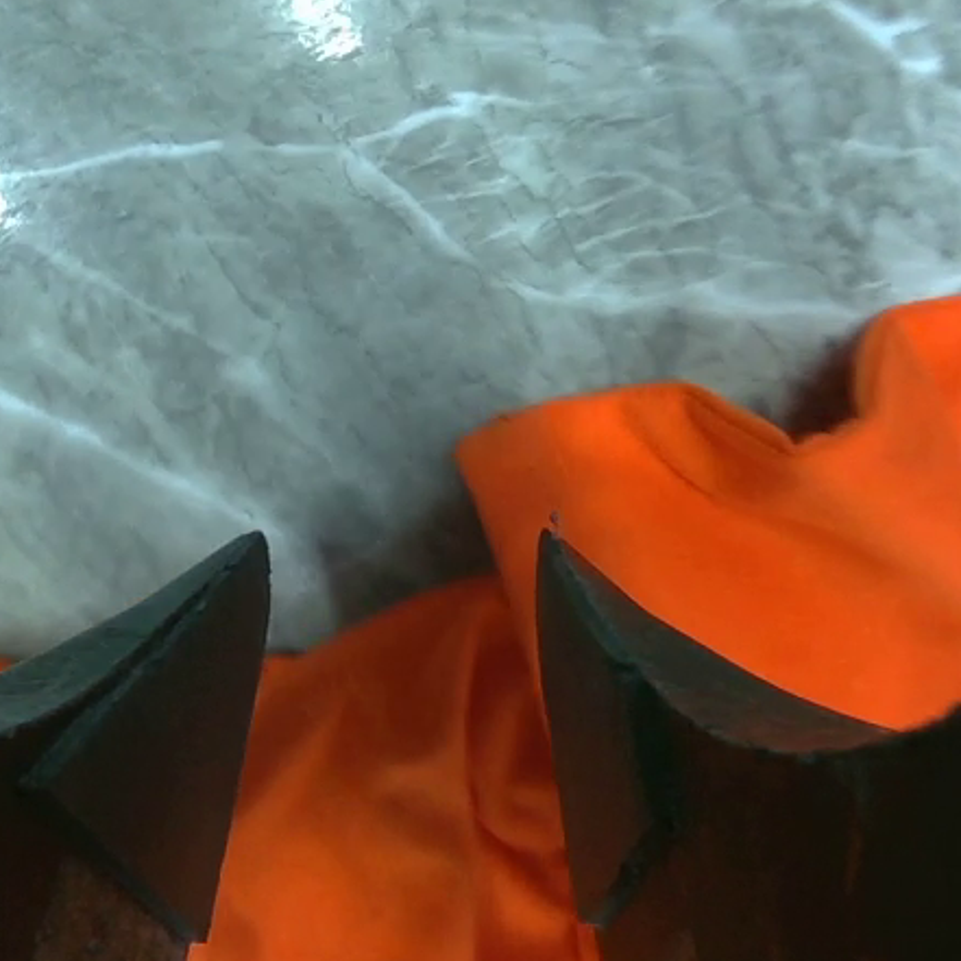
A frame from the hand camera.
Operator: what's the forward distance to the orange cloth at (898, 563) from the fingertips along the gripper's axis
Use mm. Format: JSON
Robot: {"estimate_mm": 7}
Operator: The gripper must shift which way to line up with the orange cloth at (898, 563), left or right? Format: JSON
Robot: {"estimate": "right"}
